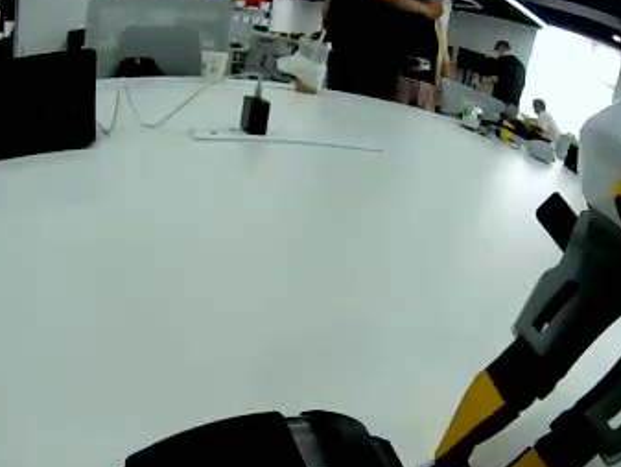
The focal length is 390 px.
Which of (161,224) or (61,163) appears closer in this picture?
(161,224)

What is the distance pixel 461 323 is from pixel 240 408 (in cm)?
17.5

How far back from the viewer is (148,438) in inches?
5.44

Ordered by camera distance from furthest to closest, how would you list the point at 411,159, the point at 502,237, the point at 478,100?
the point at 478,100 > the point at 411,159 > the point at 502,237

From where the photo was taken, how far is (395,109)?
112.0 centimetres

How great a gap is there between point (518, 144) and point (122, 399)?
1486 millimetres

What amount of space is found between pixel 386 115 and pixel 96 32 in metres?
0.843

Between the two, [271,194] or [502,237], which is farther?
[502,237]

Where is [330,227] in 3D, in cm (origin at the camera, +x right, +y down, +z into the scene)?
(1.8, -0.5, 34.2)

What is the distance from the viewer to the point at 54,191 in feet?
1.006

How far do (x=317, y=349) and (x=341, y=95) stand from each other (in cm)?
105.4

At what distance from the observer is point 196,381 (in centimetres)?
17.1

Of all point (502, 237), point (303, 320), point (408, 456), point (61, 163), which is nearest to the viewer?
point (408, 456)

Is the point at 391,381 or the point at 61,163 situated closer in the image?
the point at 391,381

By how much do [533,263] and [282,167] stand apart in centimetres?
31.3

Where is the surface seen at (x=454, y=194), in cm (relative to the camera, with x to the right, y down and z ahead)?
(20.3, -6.0, 52.7)

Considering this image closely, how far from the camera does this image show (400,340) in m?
0.232

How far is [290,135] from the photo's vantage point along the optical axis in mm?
574

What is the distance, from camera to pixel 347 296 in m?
0.260

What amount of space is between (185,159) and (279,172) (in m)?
0.106

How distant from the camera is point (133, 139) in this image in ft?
1.497

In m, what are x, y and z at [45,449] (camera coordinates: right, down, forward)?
(-0.110, 0.086, 0.116)

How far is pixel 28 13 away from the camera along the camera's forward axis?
10.438ft
